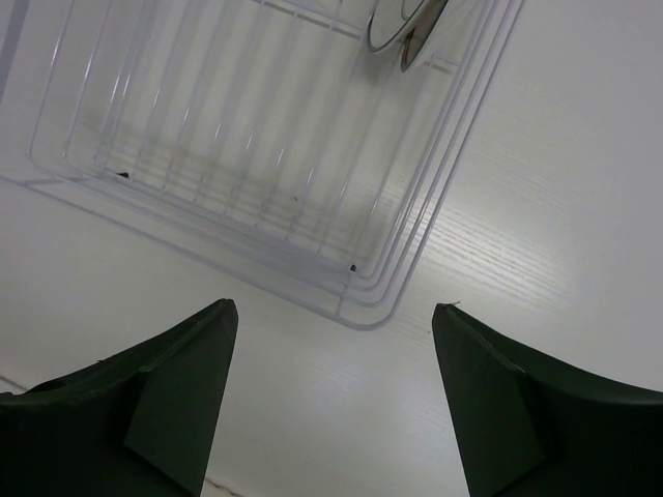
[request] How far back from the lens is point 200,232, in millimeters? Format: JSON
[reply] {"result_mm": 382}
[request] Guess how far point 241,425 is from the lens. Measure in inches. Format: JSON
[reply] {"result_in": 15.5}
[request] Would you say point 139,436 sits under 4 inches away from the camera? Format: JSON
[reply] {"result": true}
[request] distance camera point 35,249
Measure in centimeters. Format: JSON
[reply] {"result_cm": 39.8}
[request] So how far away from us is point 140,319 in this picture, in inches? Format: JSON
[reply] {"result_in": 15.5}
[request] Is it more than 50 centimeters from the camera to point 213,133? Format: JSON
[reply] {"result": false}
